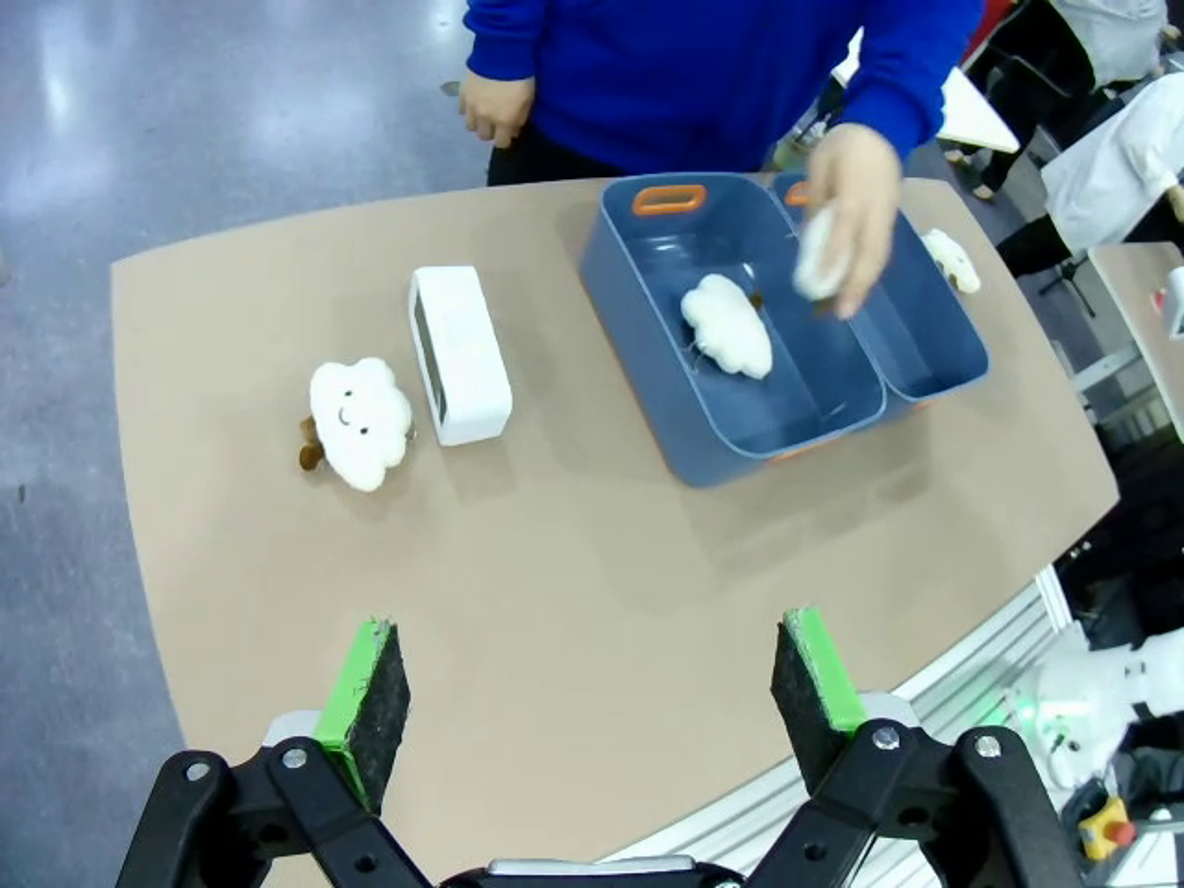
[request] Find the depth of the fluffy white toy located at (722,315). Give it in inches. Return JSON.
[reply] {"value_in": 23.2}
[request] what length is the fluffy white toy located at (722,315)
Give it in inches. Return JSON.
[reply] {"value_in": 4.0}
